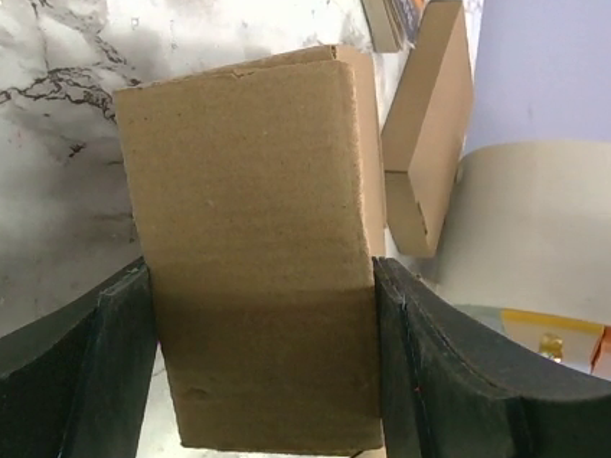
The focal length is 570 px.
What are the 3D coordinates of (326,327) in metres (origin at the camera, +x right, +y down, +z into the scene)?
(0.005, 0.022, 0.129)

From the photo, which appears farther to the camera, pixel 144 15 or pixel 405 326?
pixel 144 15

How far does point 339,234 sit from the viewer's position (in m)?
0.12

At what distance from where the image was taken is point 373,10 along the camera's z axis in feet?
1.26

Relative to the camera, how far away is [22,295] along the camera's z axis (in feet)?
0.58

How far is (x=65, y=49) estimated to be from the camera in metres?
0.18

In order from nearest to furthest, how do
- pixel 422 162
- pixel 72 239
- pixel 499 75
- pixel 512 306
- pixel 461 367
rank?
pixel 461 367 → pixel 72 239 → pixel 422 162 → pixel 512 306 → pixel 499 75

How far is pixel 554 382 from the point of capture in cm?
6.9

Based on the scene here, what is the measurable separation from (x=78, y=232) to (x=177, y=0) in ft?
0.33

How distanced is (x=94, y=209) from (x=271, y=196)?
0.10 meters

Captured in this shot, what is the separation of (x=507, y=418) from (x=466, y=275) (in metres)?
0.50

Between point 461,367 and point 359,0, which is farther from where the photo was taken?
point 359,0

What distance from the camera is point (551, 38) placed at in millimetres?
758

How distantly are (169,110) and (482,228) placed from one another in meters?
0.47

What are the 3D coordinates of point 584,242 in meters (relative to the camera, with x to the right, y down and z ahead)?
(0.237, 0.011, 0.485)

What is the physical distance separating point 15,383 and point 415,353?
0.198 ft

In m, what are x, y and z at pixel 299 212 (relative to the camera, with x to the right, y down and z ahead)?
(-0.001, -0.004, 0.121)

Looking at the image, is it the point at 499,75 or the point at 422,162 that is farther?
the point at 499,75

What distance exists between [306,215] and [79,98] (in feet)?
0.35

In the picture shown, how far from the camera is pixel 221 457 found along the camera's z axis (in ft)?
0.97

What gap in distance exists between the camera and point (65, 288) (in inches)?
7.52

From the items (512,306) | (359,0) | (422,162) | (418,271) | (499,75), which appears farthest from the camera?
(499,75)

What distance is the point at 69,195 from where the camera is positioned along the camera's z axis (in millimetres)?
186
